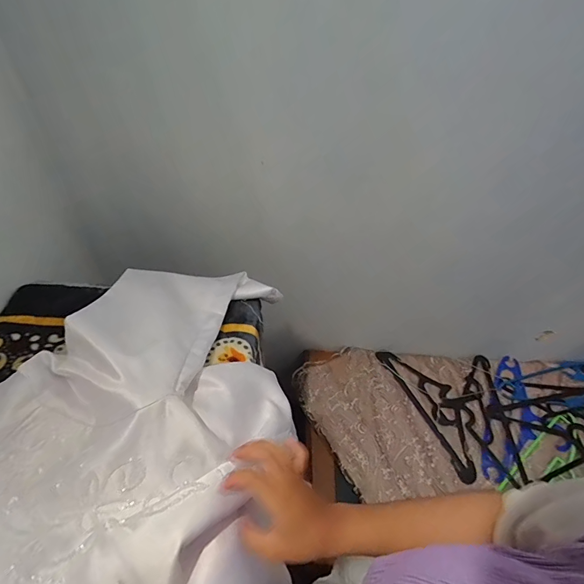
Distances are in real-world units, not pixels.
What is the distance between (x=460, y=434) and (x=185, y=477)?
834mm

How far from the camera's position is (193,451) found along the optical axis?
435 millimetres

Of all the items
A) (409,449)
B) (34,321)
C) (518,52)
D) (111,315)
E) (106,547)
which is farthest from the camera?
(409,449)

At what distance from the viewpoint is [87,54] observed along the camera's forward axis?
605 mm

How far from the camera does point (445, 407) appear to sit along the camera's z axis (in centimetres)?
105.4

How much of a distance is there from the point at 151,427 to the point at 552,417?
3.722 ft

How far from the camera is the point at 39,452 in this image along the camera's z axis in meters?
0.43

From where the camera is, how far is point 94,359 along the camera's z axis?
1.540 feet

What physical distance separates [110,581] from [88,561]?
27 millimetres

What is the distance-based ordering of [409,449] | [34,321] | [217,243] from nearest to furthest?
1. [34,321]
2. [217,243]
3. [409,449]

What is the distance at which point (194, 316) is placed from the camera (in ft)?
1.90

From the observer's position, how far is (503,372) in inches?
45.85

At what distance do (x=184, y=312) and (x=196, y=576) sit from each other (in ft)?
1.09

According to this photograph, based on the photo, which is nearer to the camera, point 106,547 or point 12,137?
point 106,547

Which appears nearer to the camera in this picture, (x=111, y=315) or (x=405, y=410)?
(x=111, y=315)

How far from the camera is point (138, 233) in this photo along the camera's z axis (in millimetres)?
813

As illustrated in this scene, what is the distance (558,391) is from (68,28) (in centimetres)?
149.8

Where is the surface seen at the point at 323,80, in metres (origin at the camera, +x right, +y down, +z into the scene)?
(0.047, -0.315, 0.555)

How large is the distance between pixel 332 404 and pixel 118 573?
73.4 centimetres

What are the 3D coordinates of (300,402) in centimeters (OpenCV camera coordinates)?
(2.3, 30.2, 101.7)

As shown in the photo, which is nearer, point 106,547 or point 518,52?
point 518,52

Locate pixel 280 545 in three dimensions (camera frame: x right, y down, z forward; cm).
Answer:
(-1.2, 25.5, 37.4)

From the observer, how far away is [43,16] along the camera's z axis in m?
0.56
